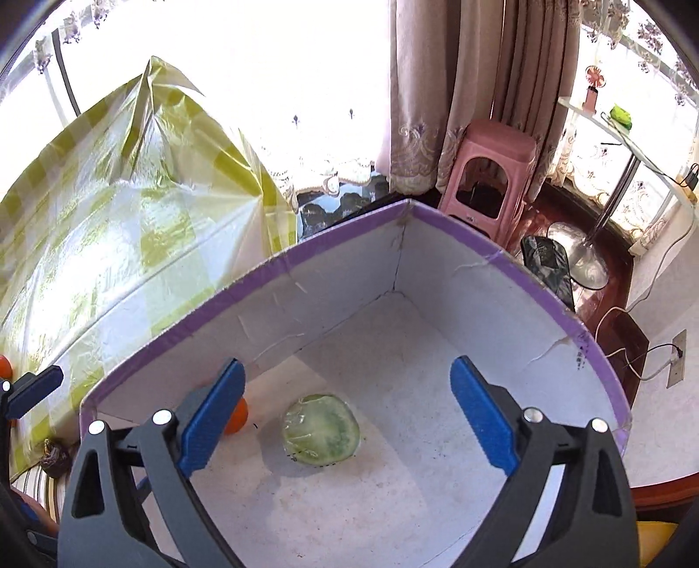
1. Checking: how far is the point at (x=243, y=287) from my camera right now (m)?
About 0.159 m from the camera.
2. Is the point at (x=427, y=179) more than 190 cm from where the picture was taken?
No.
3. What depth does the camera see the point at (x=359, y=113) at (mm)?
It's 840 mm away.
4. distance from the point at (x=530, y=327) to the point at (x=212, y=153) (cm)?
Best guess: 29.4 cm.
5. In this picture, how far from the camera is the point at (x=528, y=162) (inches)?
Roughly 28.5 in from the viewpoint.
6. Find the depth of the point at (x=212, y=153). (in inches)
7.6 in, roughly.
